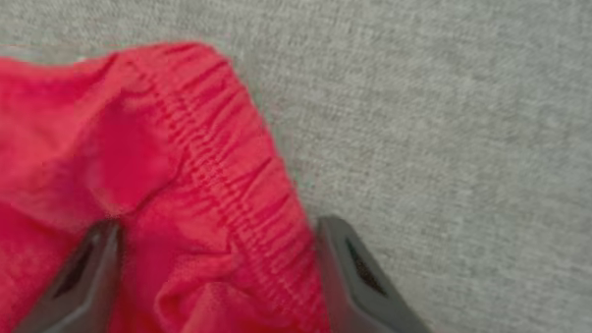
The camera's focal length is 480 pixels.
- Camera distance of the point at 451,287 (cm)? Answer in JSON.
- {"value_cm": 10.7}
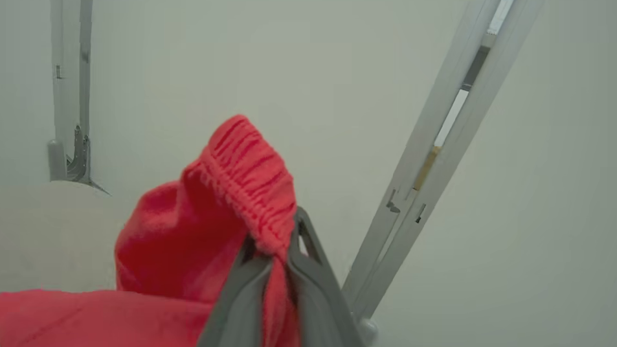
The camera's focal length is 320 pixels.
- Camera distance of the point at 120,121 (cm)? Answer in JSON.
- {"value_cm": 85.4}
